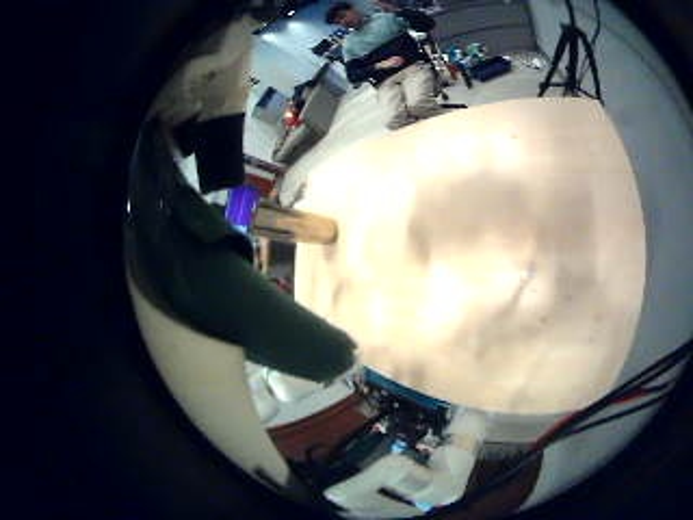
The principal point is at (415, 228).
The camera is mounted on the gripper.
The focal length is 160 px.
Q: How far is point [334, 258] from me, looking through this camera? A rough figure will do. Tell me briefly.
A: Point [334, 258] sits about 21 in away.
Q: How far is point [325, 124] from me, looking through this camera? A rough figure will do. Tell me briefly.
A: Point [325, 124] sits about 85 in away.
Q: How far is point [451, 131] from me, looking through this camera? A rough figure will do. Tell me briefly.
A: Point [451, 131] sits about 15 in away.
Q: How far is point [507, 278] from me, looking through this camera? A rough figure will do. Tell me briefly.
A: Point [507, 278] sits about 11 in away.
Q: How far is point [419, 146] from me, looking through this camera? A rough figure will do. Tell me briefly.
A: Point [419, 146] sits about 17 in away.
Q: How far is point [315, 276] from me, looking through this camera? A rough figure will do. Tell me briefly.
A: Point [315, 276] sits about 23 in away.
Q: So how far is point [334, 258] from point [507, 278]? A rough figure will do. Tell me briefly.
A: That's roughly 21 in.
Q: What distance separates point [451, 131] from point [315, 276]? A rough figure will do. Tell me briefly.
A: They're about 28 in apart.
